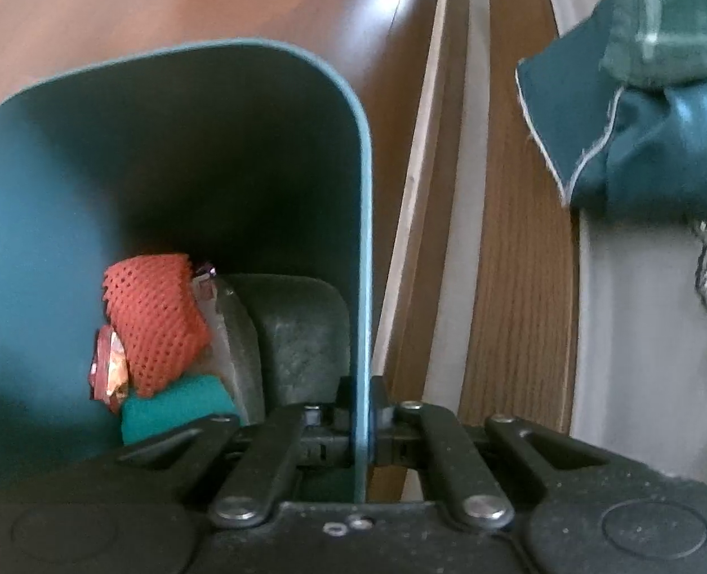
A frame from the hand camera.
Prompt: What's the range from the camera to the surface at (464, 232) (metres)? No need to be exact. Just the number.
Response: 0.49

Prompt: Which of the surface at (323, 430) and the surface at (403, 173) is the camera farther from?
Response: surface at (403, 173)

Prompt: What's nearer the camera in this picture, the surface at (659, 434) or the surface at (508, 34)?
Response: surface at (659, 434)

Prompt: Find the distance between the surface at (577, 36) and the camera. In metres, please. No need to be exact. Just the number.
Response: 0.27

Prompt: Tell me how far into the scene the surface at (151, 67) sits, measured from the camera. In metres, please. No need to be exact. Just the number.
Response: 0.14

